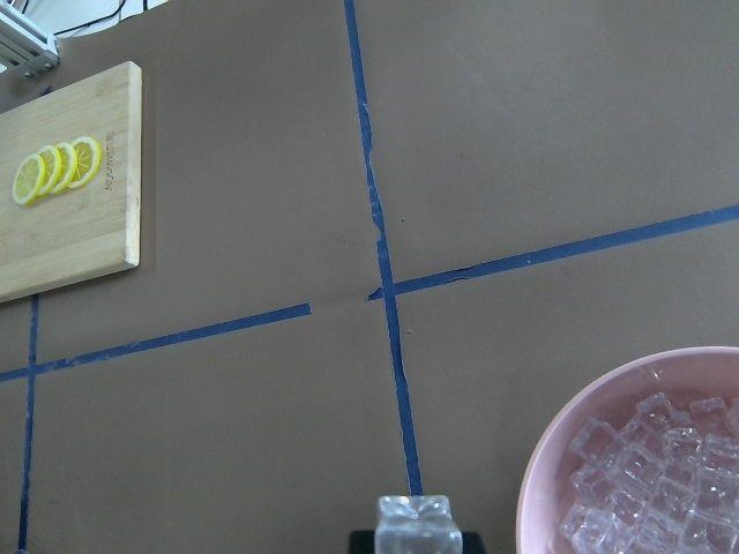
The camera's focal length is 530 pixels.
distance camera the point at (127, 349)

52.1 cm

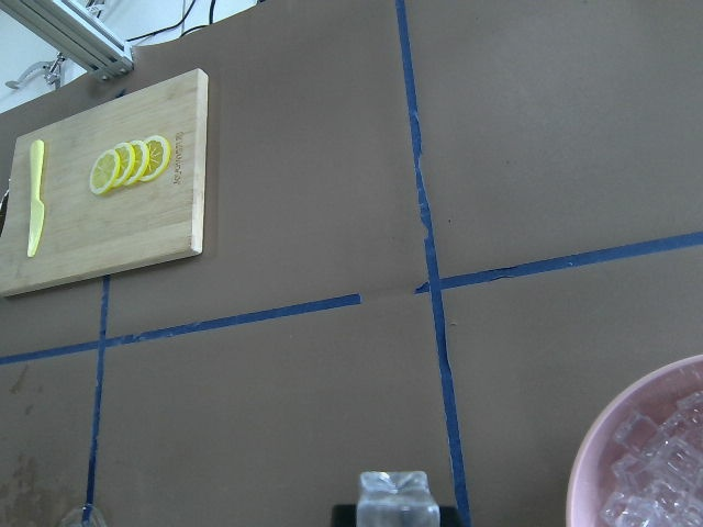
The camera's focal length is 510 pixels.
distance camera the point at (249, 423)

48.8 cm

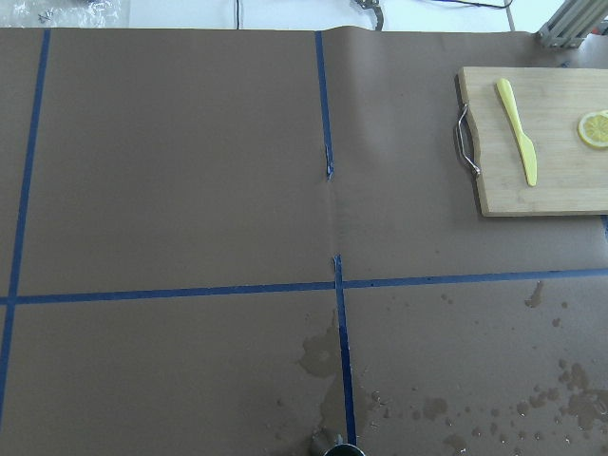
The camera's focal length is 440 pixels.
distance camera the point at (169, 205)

58.4 cm

